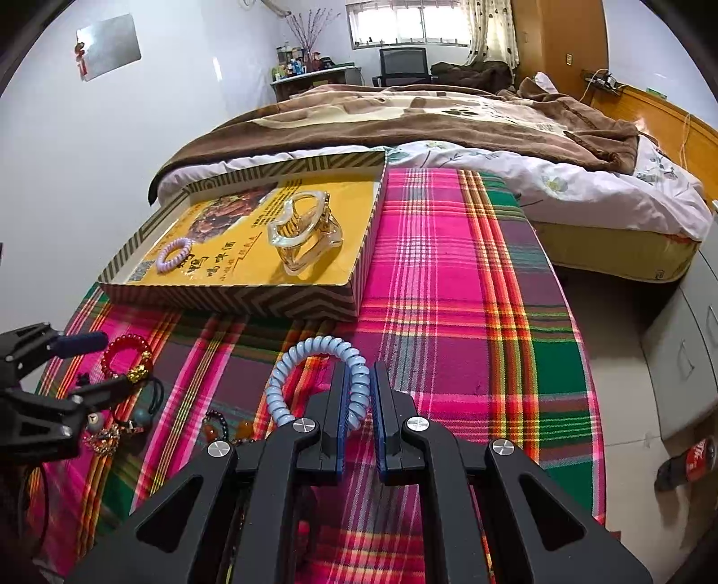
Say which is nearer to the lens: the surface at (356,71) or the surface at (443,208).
the surface at (443,208)
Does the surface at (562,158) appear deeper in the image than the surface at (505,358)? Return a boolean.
true
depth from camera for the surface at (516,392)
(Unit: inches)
5.1 inches
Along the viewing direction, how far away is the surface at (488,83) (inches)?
59.1 inches
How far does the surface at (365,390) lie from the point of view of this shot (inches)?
4.4 inches
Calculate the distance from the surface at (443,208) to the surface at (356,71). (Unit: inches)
103.1 inches
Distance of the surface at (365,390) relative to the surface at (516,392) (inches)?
3.5 inches
